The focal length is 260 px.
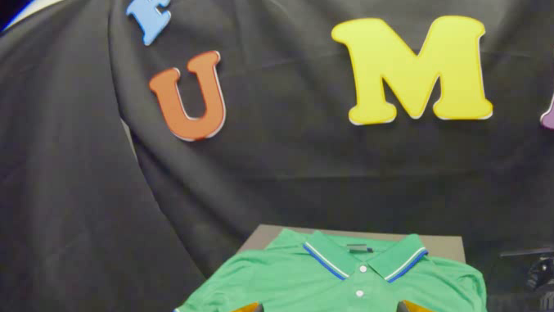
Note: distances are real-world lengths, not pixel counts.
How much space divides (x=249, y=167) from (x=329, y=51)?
462 mm

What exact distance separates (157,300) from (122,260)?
25.2 centimetres

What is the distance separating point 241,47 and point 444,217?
82.3 centimetres

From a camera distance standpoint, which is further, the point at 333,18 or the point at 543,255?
the point at 333,18

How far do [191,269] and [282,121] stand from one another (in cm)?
81.8

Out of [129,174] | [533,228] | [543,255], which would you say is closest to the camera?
[543,255]

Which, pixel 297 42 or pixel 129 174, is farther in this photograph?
pixel 129 174

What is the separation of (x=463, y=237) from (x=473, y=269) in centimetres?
57.4

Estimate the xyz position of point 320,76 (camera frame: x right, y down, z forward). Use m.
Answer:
(0.096, -0.229, 0.623)

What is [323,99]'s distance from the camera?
0.65 meters

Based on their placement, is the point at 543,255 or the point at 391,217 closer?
the point at 543,255

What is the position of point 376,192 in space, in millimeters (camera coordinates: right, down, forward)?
(282, 114, 712)

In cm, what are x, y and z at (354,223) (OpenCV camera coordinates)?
(24.3, 24.1, 78.2)

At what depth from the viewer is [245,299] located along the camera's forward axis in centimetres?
29.5

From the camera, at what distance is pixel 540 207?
50.7 centimetres

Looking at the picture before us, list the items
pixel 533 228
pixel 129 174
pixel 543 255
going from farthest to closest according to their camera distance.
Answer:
pixel 129 174 > pixel 533 228 > pixel 543 255

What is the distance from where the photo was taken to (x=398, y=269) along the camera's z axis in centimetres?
26.9

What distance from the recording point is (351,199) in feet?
2.46

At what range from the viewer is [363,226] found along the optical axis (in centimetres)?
77.4

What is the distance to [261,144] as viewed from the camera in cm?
77.8

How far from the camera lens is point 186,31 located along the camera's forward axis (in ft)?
2.32

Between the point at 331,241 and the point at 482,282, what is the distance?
0.763ft

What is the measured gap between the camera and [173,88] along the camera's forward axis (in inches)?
31.80
